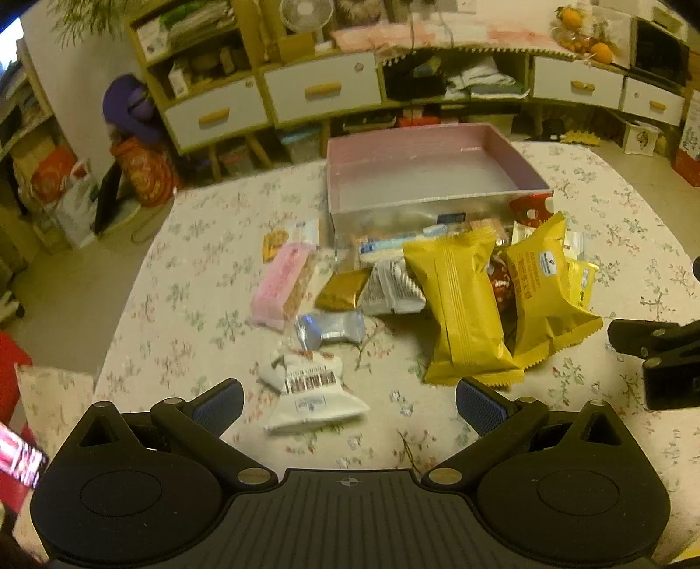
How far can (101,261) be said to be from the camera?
109.0 cm

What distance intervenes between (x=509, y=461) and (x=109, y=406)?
11.4 cm

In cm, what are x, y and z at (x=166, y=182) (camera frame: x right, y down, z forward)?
(-78.9, -51.5, 117.2)

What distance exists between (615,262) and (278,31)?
3.832 ft

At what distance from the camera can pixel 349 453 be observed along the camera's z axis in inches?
8.68

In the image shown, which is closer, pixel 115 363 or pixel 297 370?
pixel 297 370

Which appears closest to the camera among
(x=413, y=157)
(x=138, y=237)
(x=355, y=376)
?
(x=355, y=376)

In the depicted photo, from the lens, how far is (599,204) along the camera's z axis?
33.7 cm

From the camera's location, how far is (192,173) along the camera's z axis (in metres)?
1.181

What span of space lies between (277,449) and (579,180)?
1.691 ft

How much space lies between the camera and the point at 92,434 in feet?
0.220

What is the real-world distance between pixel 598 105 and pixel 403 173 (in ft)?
3.826

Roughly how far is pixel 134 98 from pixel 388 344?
1289 millimetres

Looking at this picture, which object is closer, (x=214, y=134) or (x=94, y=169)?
(x=214, y=134)

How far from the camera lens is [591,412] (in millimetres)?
75

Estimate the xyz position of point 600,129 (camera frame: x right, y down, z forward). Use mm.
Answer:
(1197, -831, 1054)

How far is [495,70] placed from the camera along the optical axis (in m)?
0.869

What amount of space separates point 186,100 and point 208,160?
0.920 feet

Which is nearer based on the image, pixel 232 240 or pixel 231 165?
pixel 232 240

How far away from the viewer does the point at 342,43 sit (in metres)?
0.804

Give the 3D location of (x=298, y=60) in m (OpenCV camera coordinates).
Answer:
(-0.167, -0.773, 0.823)

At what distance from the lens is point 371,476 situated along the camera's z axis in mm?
61

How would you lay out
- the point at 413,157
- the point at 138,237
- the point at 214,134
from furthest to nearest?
the point at 138,237 → the point at 214,134 → the point at 413,157
